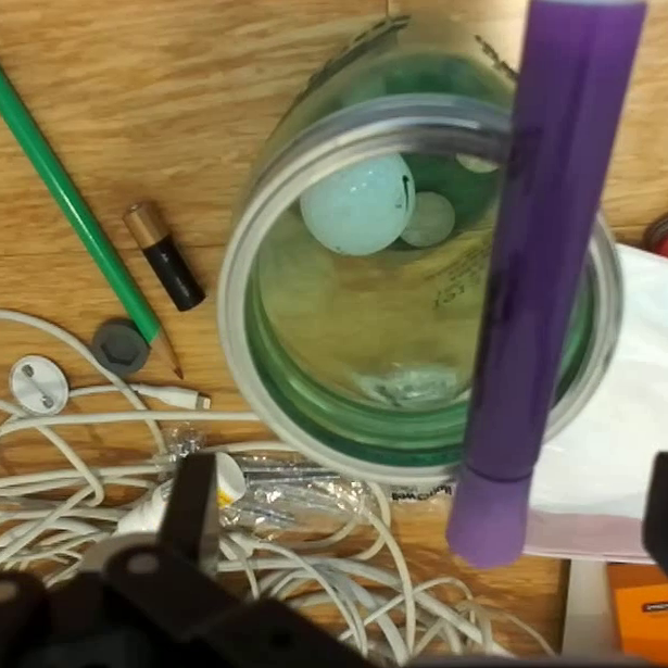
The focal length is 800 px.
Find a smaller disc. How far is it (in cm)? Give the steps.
Pixel: (430, 221)
Endpoints: (421, 248), (440, 195)
Apparent size = sqrt((440 - 421)^2 + (248 - 195)^2) = 56 px
Physical size: about 2.2 cm
Depth = focal length * physical size / apparent size = 800 * 2.2 / 56 = 31.4 cm
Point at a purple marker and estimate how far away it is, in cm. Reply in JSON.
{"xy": [537, 240], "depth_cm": 13.9}
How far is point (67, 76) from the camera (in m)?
0.32
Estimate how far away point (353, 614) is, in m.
0.39
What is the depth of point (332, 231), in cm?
29.3
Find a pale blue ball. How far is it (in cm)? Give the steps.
Pixel: (356, 203)
Endpoints: (311, 234), (413, 183)
Apparent size = sqrt((413 - 311)^2 + (234 - 183)^2) = 114 px
Physical size: about 4.1 cm
Depth = focal length * physical size / apparent size = 800 * 4.1 / 114 = 28.8 cm
